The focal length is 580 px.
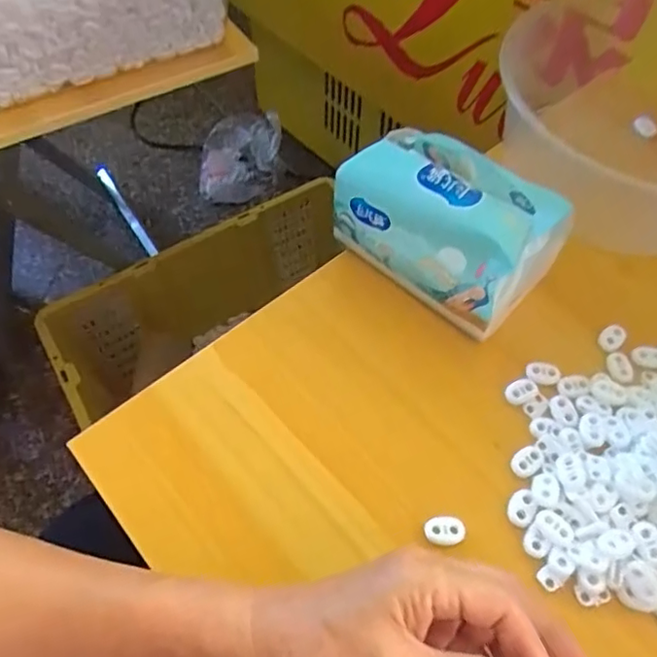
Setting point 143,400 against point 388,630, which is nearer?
point 388,630

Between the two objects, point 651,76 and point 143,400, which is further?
point 651,76

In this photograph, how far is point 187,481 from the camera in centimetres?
37.7

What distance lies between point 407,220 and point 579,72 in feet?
1.177

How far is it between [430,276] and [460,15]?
44.2 centimetres

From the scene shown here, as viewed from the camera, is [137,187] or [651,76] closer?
[651,76]

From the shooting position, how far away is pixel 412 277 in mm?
404

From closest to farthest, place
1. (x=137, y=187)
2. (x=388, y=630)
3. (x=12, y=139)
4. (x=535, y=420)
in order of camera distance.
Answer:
(x=388, y=630)
(x=535, y=420)
(x=12, y=139)
(x=137, y=187)

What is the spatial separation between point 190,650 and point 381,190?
0.287 meters

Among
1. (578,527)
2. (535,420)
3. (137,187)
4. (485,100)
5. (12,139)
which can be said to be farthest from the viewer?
(137,187)

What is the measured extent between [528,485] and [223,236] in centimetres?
59.7

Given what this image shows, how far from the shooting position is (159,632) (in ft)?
0.886

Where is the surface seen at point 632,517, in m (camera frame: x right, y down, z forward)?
(0.174, 0.108, 0.330)

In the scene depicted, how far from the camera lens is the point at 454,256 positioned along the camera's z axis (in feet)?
1.232

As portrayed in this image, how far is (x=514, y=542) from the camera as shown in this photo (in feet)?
1.105

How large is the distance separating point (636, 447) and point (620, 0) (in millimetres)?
429

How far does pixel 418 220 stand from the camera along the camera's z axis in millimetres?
378

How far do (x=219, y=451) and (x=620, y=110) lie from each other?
1.573ft

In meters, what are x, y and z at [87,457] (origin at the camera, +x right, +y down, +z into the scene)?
(-0.155, 0.083, 0.371)

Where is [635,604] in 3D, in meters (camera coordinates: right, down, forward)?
(0.169, 0.152, 0.316)

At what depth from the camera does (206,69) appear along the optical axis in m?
0.577

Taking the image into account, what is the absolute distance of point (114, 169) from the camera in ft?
4.038

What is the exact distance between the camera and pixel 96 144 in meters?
1.232
